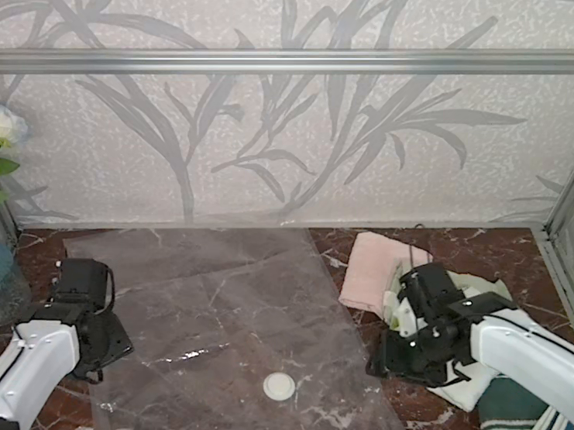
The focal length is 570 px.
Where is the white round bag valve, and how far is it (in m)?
(279, 386), 0.973 m
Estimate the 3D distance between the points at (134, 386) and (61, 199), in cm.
46.8
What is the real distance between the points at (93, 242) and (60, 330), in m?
0.60
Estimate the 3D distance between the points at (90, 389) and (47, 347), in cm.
39.7
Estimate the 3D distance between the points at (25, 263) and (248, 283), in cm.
46.3
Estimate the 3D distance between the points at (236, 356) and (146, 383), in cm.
16.5
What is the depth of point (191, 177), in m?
1.18
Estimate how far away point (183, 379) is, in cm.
100.0
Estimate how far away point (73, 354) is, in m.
0.64
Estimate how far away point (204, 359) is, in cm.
101.7
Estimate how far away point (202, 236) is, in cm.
122.2
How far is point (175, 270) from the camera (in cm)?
116.1
